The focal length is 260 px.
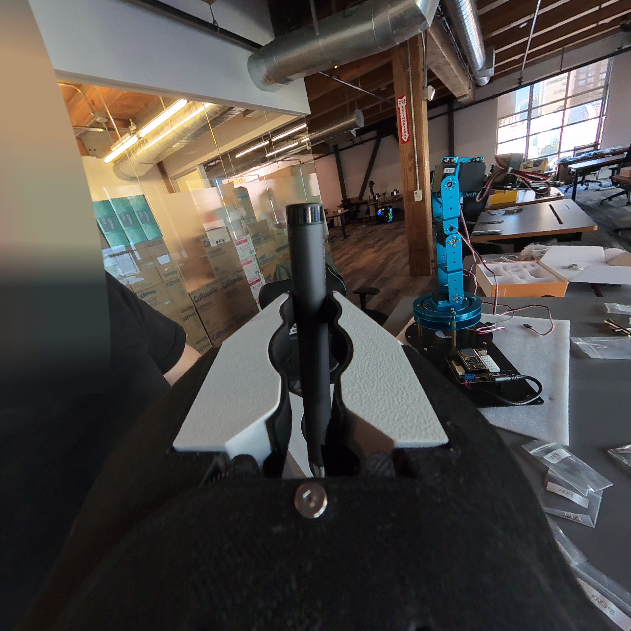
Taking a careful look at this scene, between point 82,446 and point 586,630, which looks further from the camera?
point 82,446

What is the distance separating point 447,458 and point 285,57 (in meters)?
3.61

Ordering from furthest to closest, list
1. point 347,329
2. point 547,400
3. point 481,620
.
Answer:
point 547,400 → point 347,329 → point 481,620

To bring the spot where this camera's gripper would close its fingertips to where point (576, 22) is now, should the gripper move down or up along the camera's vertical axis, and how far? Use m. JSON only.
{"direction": "up", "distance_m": 5.046}

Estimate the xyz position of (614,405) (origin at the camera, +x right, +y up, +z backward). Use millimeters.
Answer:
(381, -114, -337)

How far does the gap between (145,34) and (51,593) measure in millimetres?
3183

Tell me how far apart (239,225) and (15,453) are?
2.94m

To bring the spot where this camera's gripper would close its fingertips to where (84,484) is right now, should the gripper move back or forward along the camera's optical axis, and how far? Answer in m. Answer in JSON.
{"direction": "forward", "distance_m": 0.079}

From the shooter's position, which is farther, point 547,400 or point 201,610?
point 547,400

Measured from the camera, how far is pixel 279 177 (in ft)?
11.02

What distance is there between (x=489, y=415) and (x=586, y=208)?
6.91m

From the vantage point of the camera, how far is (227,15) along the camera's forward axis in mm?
2555

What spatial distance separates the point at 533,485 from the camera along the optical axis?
10.98 inches

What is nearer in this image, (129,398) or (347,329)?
(347,329)

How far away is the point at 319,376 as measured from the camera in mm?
142

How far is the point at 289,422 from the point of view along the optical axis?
0.08m

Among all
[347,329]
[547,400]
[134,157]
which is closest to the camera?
[347,329]

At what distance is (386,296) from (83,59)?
10.853 feet

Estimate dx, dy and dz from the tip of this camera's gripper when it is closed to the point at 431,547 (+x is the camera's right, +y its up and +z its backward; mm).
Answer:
(21, -52, 109)

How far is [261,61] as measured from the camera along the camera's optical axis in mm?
2700

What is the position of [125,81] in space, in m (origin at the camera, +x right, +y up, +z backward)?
(-1.379, 1.701, -1.923)

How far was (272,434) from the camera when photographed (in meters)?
0.07

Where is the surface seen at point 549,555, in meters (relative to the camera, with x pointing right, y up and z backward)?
(0.041, -0.042, -0.046)

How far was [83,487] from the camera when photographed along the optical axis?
0.23 metres

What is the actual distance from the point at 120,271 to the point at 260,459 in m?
2.43

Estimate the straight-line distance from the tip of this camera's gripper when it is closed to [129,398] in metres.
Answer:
0.26

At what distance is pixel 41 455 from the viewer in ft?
0.69
